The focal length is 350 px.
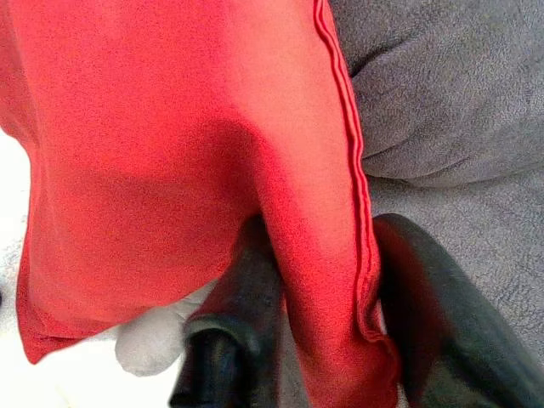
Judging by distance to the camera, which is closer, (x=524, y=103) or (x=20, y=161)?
(x=524, y=103)

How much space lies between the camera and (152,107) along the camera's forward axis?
83 millimetres

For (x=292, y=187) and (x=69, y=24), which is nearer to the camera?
(x=292, y=187)

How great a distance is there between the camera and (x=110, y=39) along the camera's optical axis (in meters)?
0.09

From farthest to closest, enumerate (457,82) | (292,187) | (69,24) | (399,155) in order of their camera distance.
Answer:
(399,155)
(457,82)
(69,24)
(292,187)

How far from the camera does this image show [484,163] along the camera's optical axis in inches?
6.94

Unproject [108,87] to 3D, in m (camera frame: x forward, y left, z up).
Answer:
(0.089, 0.043, 0.029)

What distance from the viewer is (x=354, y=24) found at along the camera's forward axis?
0.09m

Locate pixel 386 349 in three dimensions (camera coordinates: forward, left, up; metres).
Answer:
(0.071, -0.024, -0.031)

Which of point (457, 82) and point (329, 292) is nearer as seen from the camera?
point (329, 292)

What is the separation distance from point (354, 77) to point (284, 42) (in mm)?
36

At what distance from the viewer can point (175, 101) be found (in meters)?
0.08

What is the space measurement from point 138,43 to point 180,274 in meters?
0.08

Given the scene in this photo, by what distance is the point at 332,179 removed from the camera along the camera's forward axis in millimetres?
71

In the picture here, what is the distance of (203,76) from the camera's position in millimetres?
73

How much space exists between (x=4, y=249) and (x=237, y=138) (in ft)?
1.80

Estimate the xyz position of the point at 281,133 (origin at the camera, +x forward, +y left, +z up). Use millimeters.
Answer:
(70, -2, 13)

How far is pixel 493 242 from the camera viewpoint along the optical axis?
0.566 feet

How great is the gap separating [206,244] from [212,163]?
0.04m

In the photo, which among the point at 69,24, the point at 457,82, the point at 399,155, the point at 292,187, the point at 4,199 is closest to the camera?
the point at 292,187

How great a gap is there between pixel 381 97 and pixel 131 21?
73 mm

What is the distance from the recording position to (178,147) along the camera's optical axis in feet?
0.27

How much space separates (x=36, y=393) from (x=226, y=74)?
0.52 metres
